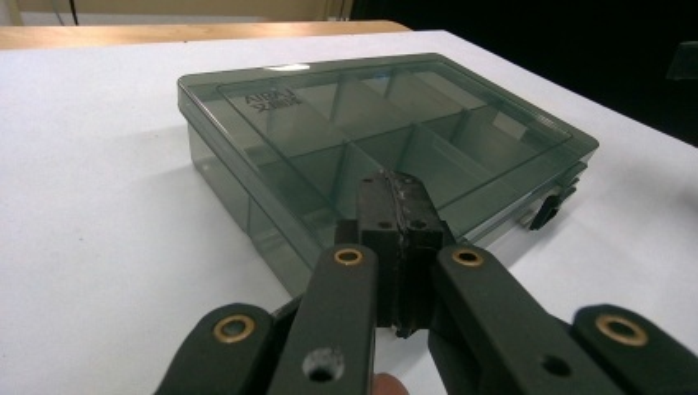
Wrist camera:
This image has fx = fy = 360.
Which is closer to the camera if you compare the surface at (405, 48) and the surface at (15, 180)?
The surface at (15, 180).
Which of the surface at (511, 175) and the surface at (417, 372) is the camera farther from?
The surface at (511, 175).
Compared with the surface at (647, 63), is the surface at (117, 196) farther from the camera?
No.
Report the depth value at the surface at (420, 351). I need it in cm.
Roughly 13.7 cm.
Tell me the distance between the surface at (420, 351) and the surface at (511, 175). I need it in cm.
Roughly 8.7 cm.
